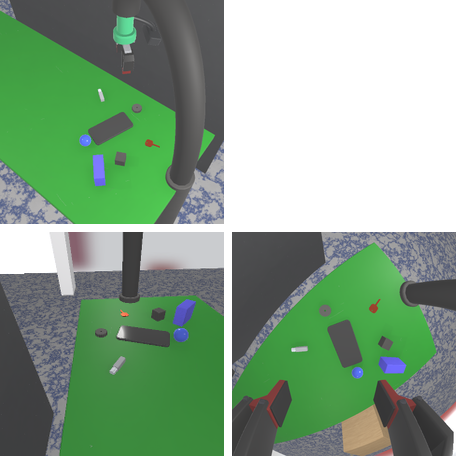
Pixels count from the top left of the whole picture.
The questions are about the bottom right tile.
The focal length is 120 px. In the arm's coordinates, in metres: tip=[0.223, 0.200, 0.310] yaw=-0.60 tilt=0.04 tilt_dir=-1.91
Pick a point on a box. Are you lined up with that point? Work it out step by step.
Box: at (391, 365)
Where the gripper would land: (331, 328)
Gap right in the image ~ 0.189 m
Gap up in the image ~ -0.101 m
Image right, in the arm's axes = (cos(yaw), sin(yaw)) = (cos(-0.60), sin(-0.60)) = (0.825, -0.565)
Image up, in the arm's axes = (-sin(yaw), cos(yaw)) = (0.565, 0.825)
Move = gap right * image right + gap up * image up = 0.189 * (0.825, -0.565) + (-0.101) * (0.565, 0.825) = (0.099, -0.190) m
New position = tip + move = (0.223, 0.200) + (0.099, -0.190) = (0.322, 0.010) m
Length of the move = sqrt(0.099**2 + (-0.190)**2) = 0.214 m
Lined up (within 0.02 m)? 0.214 >= 0.02, so no
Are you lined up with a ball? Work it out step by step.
Ball: at (357, 372)
Where the gripper would land: (331, 328)
Gap right in the image ~ 0.083 m
Gap up in the image ~ -0.139 m
Image right, in the arm's axes = (cos(yaw), sin(yaw)) = (cos(-0.60), sin(-0.60)) = (0.825, -0.565)
Image up, in the arm's axes = (-sin(yaw), cos(yaw)) = (0.565, 0.825)
Move = gap right * image right + gap up * image up = 0.083 * (0.825, -0.565) + (-0.139) * (0.565, 0.825) = (-0.010, -0.162) m
New position = tip + move = (0.223, 0.200) + (-0.010, -0.162) = (0.213, 0.038) m
Length of the move = sqrt((-0.010)**2 + (-0.162)**2) = 0.162 m
Lined up (within 0.02 m)? 0.162 >= 0.02, so no
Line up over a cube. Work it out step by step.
Cube: at (385, 343)
Where the gripper would land: (331, 328)
Gap right in the image ~ 0.167 m
Gap up in the image ~ -0.038 m
Image right, in the arm's axes = (cos(yaw), sin(yaw)) = (cos(-0.60), sin(-0.60)) = (0.825, -0.565)
Image up, in the arm's axes = (-sin(yaw), cos(yaw)) = (0.565, 0.825)
Move = gap right * image right + gap up * image up = 0.167 * (0.825, -0.565) + (-0.038) * (0.565, 0.825) = (0.116, -0.126) m
New position = tip + move = (0.223, 0.200) + (0.116, -0.126) = (0.339, 0.074) m
Length of the move = sqrt(0.116**2 + (-0.126)**2) = 0.171 m
Already lined up (within 0.02 m)? 0.171 >= 0.02, so no
